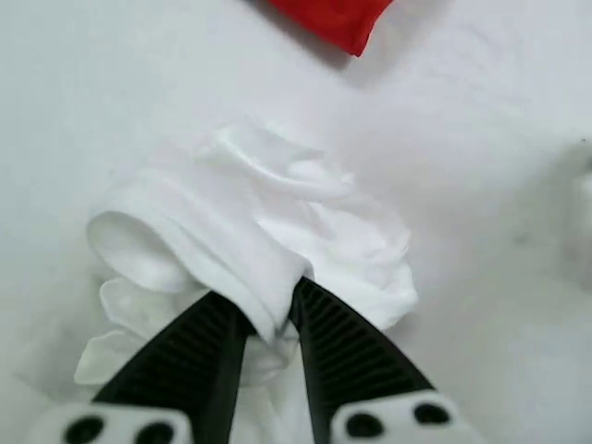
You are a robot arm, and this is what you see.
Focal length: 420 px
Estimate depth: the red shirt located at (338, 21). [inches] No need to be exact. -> Somewhere near 7 in.
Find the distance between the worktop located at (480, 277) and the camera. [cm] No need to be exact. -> 20 cm, roughly.
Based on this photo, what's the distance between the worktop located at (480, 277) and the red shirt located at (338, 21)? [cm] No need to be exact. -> Estimated: 13 cm.
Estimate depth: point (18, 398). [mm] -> Close to 223 mm.
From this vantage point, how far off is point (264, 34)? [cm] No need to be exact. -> 20 cm, roughly.
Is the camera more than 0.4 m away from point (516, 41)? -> no
